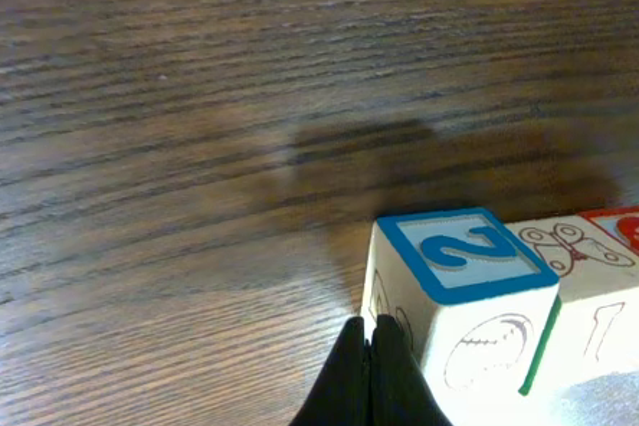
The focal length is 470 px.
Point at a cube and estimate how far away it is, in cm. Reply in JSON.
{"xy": [462, 282], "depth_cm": 8.7}
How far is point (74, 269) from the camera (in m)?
0.084
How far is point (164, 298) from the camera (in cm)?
9.4
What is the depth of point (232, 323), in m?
0.103
